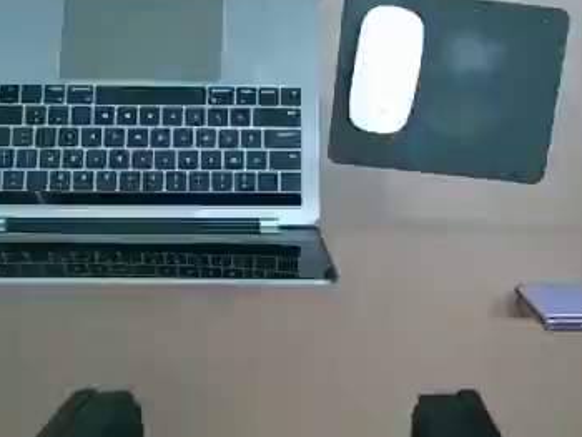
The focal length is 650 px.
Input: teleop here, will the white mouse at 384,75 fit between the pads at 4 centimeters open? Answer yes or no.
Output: no
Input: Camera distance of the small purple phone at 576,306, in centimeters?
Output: About 57.1 centimeters.
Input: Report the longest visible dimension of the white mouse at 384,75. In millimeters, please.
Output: I'd guess 111 millimeters.
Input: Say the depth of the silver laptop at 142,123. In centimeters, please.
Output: Depth: 53.7 centimeters.
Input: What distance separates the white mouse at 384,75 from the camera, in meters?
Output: About 0.573 meters from the camera.
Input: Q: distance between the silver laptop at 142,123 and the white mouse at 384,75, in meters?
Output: Close to 0.214 meters.
